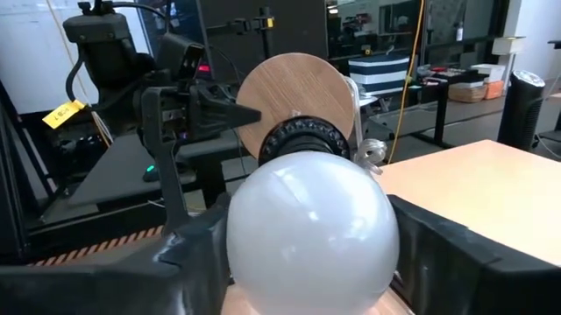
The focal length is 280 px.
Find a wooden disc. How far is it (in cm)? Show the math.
Pixel: (294, 87)
Endpoints: (255, 109), (348, 88)
Apparent size = sqrt((348 - 255)**2 + (109 - 88)**2) = 95 px
Real size ~ 10.9 cm
Distance from the camera = focal length * real size / apparent size = 280 * 10.9 / 95 = 32.1 cm
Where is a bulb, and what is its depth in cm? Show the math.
Pixel: (314, 241)
Endpoints: (228, 233), (397, 233)
Apparent size = 397 - 228 = 169 px
Real size ~ 5.2 cm
Distance from the camera = focal length * real size / apparent size = 280 * 5.2 / 169 = 8.6 cm
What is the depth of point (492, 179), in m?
0.931
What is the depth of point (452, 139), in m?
3.074
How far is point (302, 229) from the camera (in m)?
0.080
